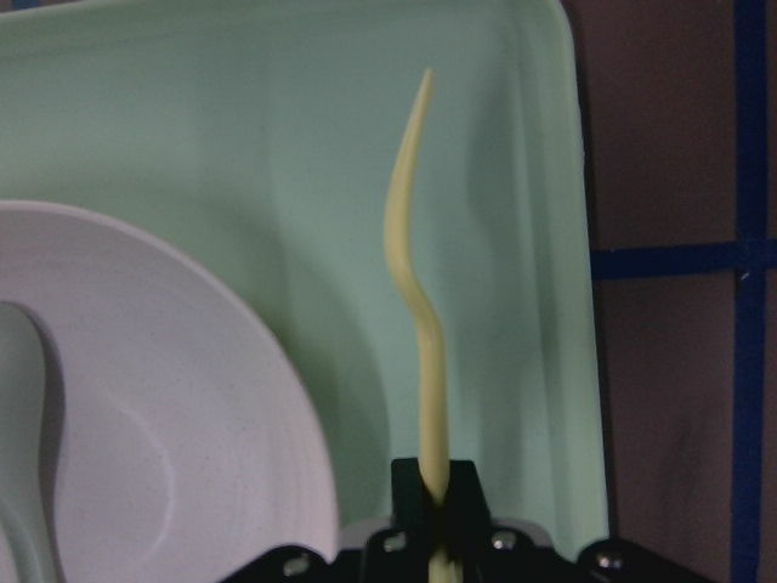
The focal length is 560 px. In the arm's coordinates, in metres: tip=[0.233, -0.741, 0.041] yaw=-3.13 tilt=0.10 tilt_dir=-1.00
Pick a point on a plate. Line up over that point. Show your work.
Plate: at (185, 464)
Going straight down, the gripper lands at: (433, 496)
Error right in the picture ≈ -0.085 m
Error up in the picture ≈ 0.000 m
Picture right, in the arm's axes = (cos(yaw), sin(yaw)) = (cos(-3.13), sin(-3.13)) = (-1.000, -0.012)
Picture up, in the arm's axes = (-sin(yaw), cos(yaw)) = (0.012, -1.000)
Move = error right × picture right + error up × picture up = -0.085 × (-1.000, -0.012) + 0.000 × (0.012, -1.000) = (0.085, 0.001) m
New position = tip + move = (0.233, -0.741) + (0.085, 0.001) = (0.318, -0.740) m
Distance to move = √(0.085² + 0.001²) = 0.085 m
Already lined up (within 0.02 m)? 0.085 ≥ 0.02, so no
